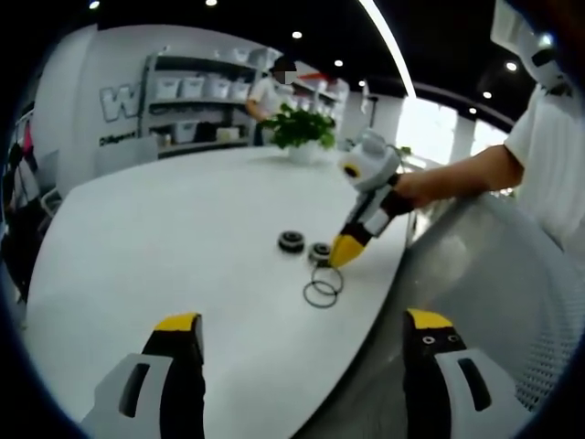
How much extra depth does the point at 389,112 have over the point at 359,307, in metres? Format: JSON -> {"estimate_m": 3.91}
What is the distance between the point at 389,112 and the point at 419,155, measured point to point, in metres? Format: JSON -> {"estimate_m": 1.38}
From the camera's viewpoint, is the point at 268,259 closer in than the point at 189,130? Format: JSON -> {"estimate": true}
